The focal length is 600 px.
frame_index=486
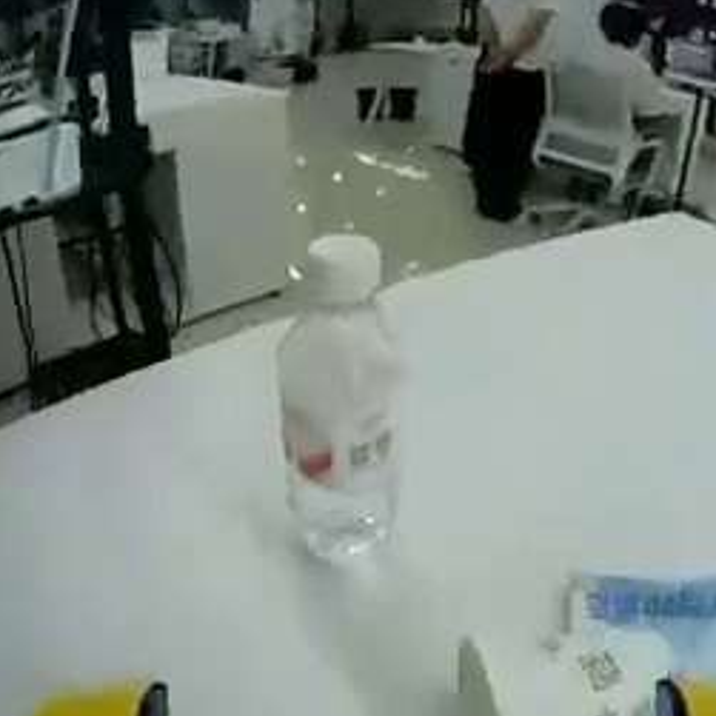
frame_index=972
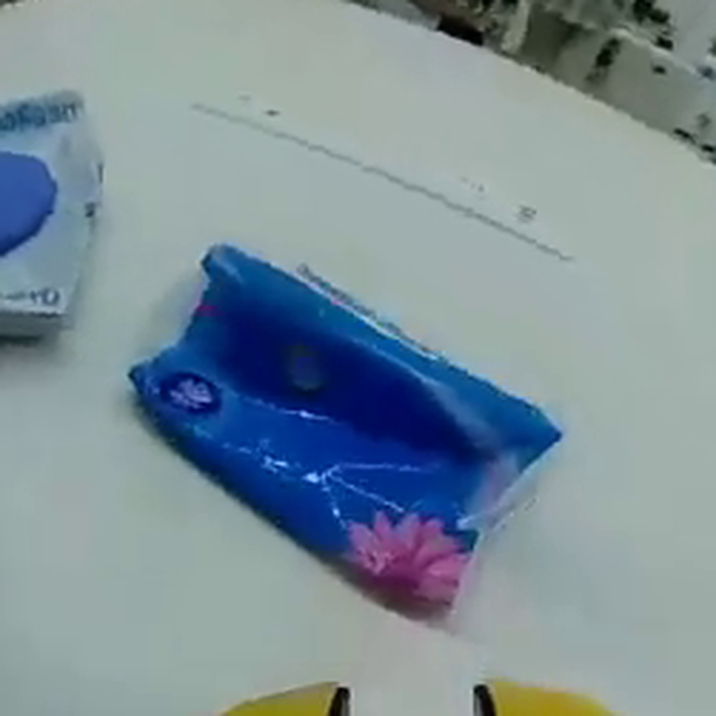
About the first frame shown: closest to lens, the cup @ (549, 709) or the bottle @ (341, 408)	cup
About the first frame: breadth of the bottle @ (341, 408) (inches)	2.2
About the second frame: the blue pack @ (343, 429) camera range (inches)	7.9
